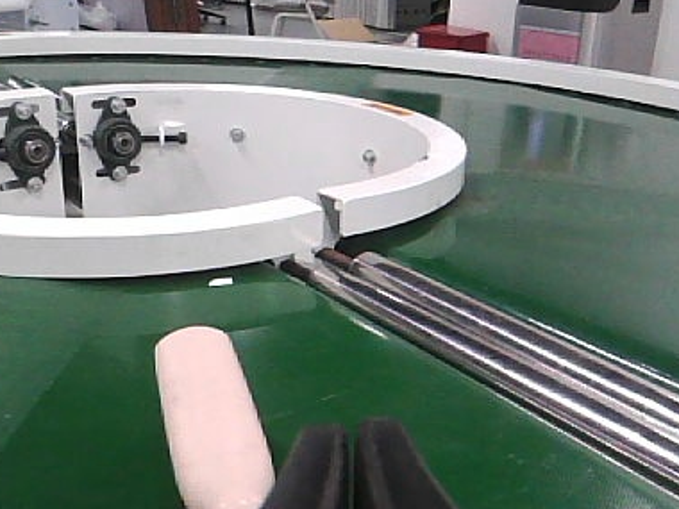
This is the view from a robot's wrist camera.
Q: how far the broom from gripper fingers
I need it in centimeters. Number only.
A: 24.5
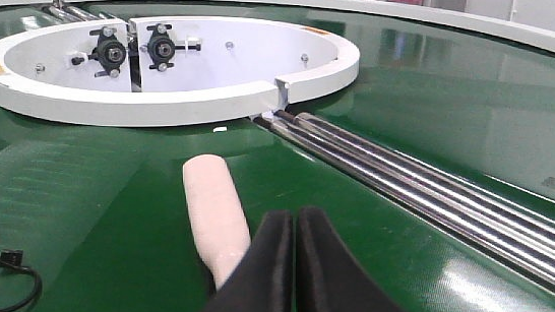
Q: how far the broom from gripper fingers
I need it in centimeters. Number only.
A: 24.6
